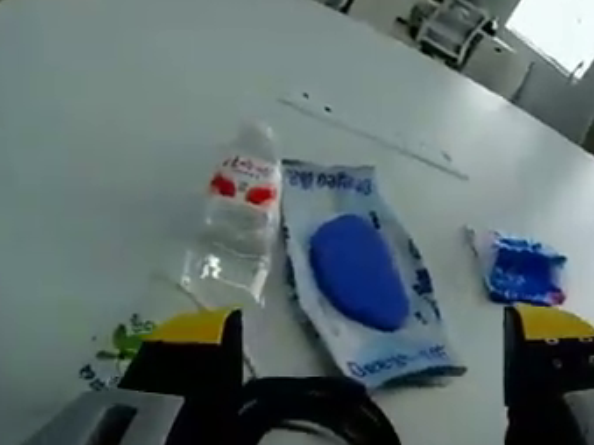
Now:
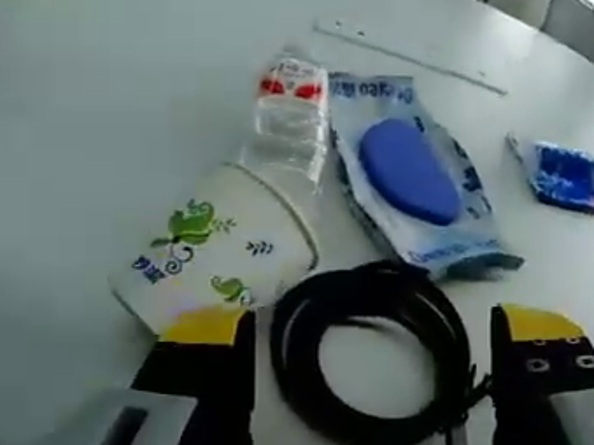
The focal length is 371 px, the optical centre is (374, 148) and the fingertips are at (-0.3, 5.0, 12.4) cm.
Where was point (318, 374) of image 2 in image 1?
out of view
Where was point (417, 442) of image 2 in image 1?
out of view
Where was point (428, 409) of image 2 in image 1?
out of view
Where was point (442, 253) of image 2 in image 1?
[383, 365]
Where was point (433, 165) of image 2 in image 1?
[385, 266]
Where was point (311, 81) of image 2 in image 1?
[263, 183]
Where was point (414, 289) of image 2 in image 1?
[352, 400]
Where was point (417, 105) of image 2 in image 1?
[375, 198]
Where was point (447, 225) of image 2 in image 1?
[393, 331]
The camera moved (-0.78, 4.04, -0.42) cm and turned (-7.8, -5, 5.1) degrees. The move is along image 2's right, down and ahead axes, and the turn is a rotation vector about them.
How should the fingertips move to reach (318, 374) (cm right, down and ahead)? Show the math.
Same point in image 1: out of view, so can't triangulate
Estimated depth: about 15.4 cm
Right of the camera: about -2.7 cm
Down from the camera: about 10.9 cm
Offset = (right, down, depth) - fingertips = (-2.7, 10.9, 15.4) - (-0.3, 5.0, 12.4) = (-2.4, 5.9, 3.0) cm
Between the fingers? no
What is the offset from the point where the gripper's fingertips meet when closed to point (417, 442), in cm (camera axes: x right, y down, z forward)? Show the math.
Same point in image 1: out of view, so can't triangulate
Estimated depth: about 13.9 cm
Right of the camera: about 2.2 cm
Down from the camera: about 14.5 cm
Offset = (right, down, depth) - fingertips = (2.2, 14.5, 13.9) - (-0.3, 5.0, 12.4) = (2.5, 9.5, 1.5) cm
Between the fingers? no
